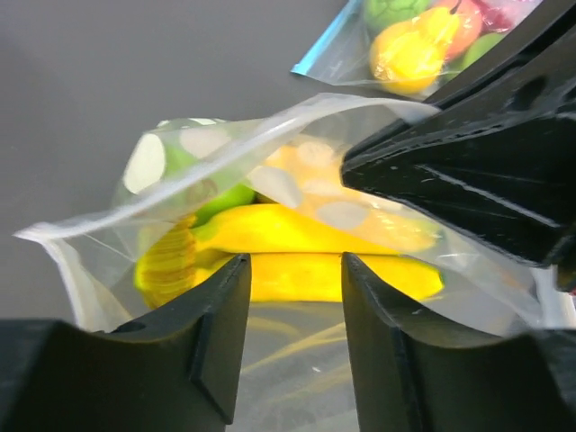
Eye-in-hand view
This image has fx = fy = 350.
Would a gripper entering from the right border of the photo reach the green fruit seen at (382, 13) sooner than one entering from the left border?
yes
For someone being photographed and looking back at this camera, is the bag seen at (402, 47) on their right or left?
left
